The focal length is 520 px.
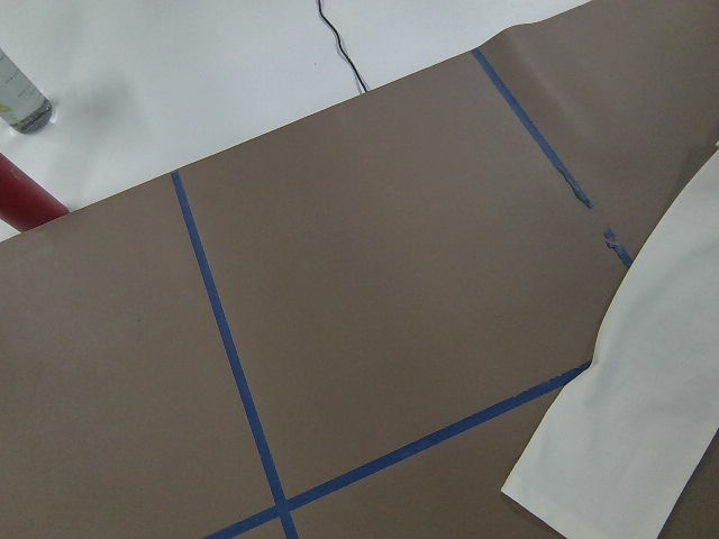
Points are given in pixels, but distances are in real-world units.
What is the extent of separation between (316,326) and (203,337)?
117mm

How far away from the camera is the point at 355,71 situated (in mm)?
797

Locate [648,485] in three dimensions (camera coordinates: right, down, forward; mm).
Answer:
(245, 181, 442)

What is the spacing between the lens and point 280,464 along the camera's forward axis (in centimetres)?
48.1

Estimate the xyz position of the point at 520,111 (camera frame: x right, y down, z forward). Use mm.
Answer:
(187, -187, 609)

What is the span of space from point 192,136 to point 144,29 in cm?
26.1

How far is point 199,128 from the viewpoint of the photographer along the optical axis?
78.2 cm

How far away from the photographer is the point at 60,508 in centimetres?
48.3

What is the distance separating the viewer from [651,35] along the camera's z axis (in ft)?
2.079

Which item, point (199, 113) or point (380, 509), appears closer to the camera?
point (380, 509)

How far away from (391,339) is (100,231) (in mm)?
359

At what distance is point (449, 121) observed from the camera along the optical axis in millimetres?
613

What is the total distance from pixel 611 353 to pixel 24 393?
58.2 centimetres

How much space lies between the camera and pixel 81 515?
47.9 centimetres

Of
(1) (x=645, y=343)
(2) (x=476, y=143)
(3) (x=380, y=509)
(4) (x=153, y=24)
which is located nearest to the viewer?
(3) (x=380, y=509)

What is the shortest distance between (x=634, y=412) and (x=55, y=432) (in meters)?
0.547

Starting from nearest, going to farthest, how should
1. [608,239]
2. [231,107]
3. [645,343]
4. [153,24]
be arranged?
1. [645,343]
2. [608,239]
3. [231,107]
4. [153,24]

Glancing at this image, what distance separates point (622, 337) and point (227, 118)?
0.609m

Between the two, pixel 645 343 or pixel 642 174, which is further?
pixel 642 174

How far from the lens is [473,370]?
0.497 meters

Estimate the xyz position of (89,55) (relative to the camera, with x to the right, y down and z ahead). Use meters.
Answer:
(-0.453, -0.363, 0.872)

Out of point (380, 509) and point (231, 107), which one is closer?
point (380, 509)

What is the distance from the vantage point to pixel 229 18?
34.31 inches
